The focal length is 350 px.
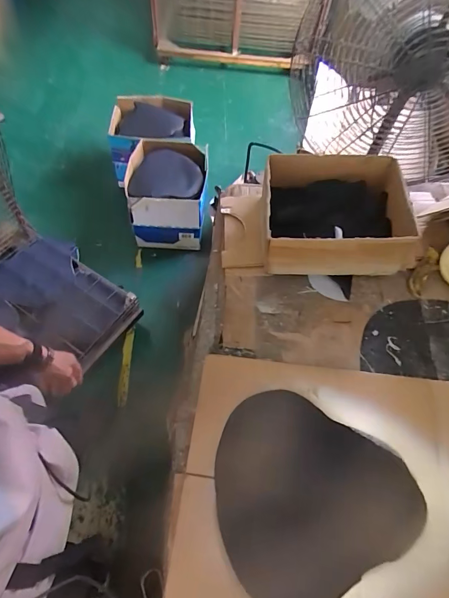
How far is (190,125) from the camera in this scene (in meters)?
2.015

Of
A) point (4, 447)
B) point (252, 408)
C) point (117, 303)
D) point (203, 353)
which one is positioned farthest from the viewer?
point (117, 303)

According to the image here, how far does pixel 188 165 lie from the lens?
1.833 m

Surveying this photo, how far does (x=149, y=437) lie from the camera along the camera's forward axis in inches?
56.02

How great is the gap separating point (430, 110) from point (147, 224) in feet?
4.037

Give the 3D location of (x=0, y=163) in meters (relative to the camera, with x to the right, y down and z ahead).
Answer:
(-0.749, -0.454, 1.175)

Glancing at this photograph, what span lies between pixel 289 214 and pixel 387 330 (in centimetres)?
36.2

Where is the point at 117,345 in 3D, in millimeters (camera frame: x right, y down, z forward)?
(-482, 212, 1589)

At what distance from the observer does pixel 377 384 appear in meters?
0.750

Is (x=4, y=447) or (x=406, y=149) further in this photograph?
(x=406, y=149)

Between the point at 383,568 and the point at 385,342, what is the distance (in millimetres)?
423

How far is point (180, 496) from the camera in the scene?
0.656 meters

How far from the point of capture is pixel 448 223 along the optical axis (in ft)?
2.971

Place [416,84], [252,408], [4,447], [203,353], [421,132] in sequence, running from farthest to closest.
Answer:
[421,132]
[416,84]
[203,353]
[252,408]
[4,447]

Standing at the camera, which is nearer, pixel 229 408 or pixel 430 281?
pixel 229 408

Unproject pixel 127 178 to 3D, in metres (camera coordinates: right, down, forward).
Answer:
(-0.512, -0.632, 1.844)

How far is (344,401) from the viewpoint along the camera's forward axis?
727 millimetres

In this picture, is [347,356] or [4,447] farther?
[347,356]

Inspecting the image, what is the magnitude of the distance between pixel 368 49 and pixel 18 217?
155.8 centimetres

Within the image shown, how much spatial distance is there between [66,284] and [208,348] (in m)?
1.018

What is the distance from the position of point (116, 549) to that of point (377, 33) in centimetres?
174.7

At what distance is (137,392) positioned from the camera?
4.969 ft

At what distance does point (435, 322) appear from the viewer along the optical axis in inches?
32.57
